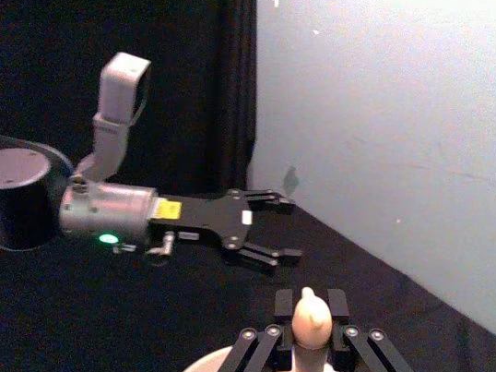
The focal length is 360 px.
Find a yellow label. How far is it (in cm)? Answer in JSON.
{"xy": [169, 209], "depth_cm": 35.8}
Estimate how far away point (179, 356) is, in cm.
36.0
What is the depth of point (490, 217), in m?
0.444
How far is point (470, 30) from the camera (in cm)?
44.7
